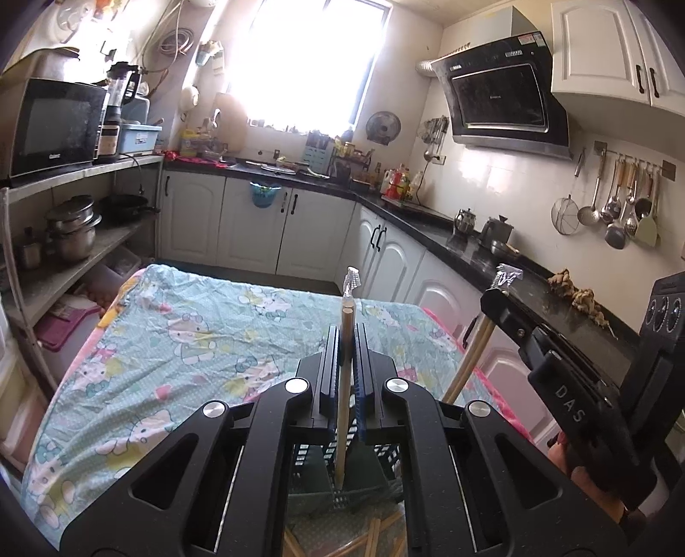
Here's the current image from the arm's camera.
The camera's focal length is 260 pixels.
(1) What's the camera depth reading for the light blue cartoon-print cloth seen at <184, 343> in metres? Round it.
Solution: 0.4
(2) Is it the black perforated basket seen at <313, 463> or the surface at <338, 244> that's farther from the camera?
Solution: surface at <338, 244>
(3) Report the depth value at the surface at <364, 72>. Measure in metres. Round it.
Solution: 1.8
